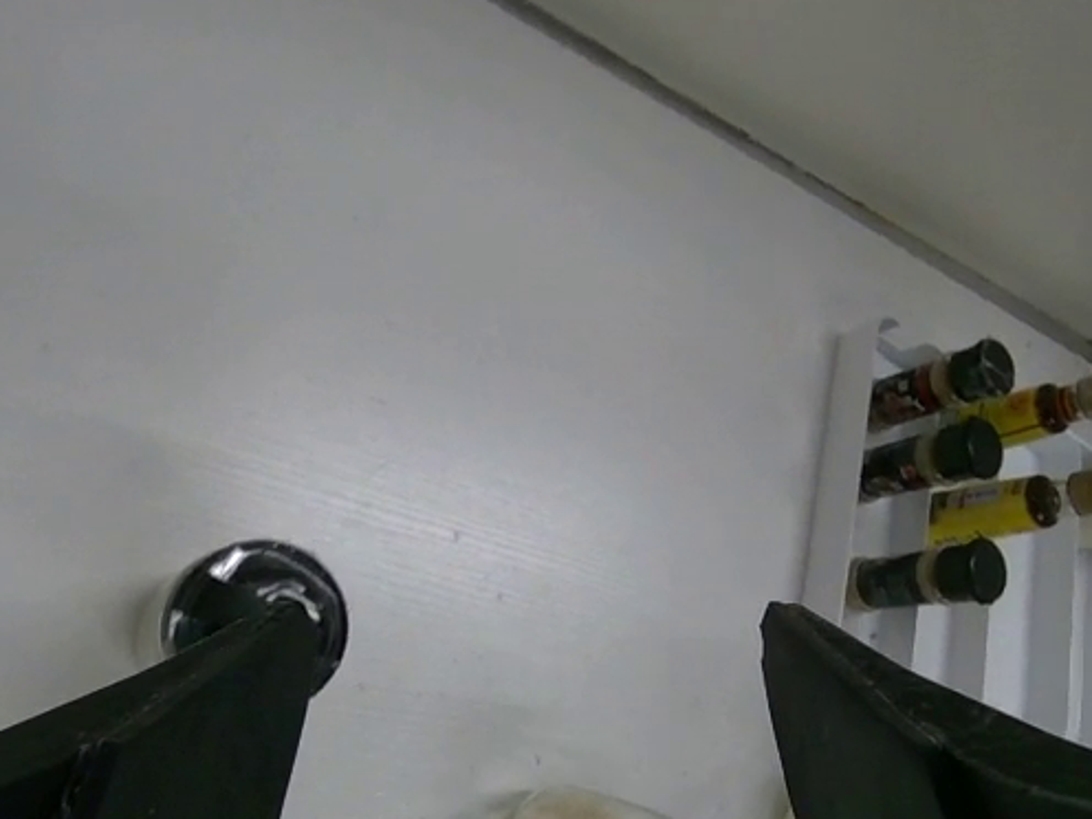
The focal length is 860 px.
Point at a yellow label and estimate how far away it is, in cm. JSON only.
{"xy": [987, 511], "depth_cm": 58.8}
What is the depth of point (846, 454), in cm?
59.8
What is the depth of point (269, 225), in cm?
43.0
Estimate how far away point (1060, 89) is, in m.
0.563
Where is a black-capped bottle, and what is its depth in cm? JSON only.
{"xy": [956, 452], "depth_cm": 54.2}
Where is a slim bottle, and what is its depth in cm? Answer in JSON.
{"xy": [972, 375], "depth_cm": 56.2}
